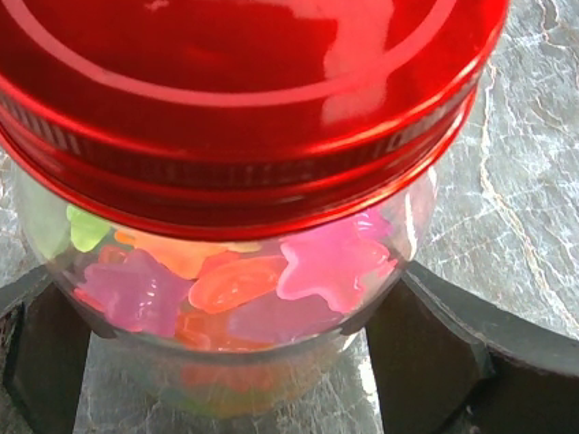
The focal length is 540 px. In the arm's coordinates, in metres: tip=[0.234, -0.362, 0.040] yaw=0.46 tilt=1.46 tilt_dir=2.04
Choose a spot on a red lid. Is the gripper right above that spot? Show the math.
Red lid: at (221, 45)
Where the gripper would land: (231, 250)
Error right in the picture: about 0.008 m
Error up in the picture: about -0.026 m, ignoring height (the point only appears above the landing spot because of the viewpoint)
Picture right, in the arm's axes = (cos(yaw), sin(yaw)) = (cos(0.46), sin(0.46)) = (0.896, 0.444)
Picture up, in the arm's axes = (-sin(yaw), cos(yaw)) = (-0.444, 0.896)
Move = error right * picture right + error up * picture up = 0.008 * (0.896, 0.444) + (-0.026) * (-0.444, 0.896) = (0.019, -0.020) m
New position = tip + move = (0.234, -0.362) + (0.019, -0.020) = (0.253, -0.382) m
Length of the move = sqrt(0.019^2 + (-0.020)^2) = 0.028 m
Lined up (within 0.02 m)? 0.028 >= 0.02, so no
